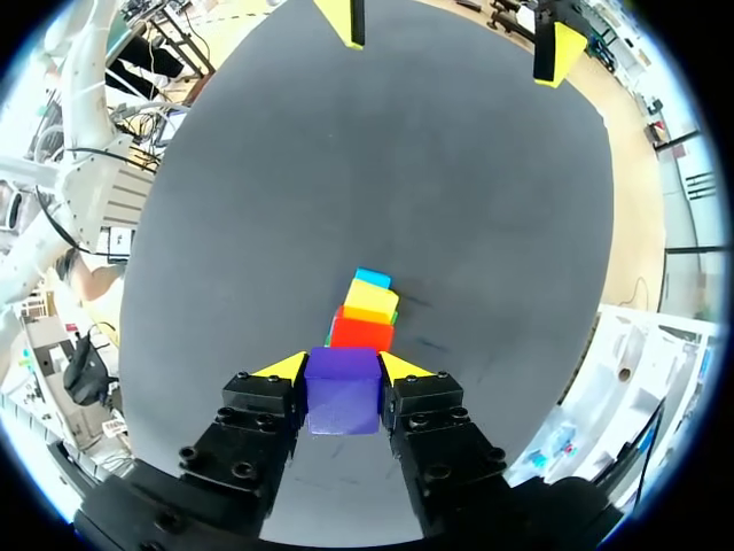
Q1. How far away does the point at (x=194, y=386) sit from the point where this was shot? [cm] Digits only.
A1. 24.5

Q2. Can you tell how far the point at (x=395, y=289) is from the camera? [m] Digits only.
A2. 0.231

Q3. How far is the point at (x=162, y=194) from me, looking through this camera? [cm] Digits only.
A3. 24.3

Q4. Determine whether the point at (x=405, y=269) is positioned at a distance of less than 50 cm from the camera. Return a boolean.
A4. True

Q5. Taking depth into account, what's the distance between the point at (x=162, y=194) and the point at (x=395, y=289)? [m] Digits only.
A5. 0.321

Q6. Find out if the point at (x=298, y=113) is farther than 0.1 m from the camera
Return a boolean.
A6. True

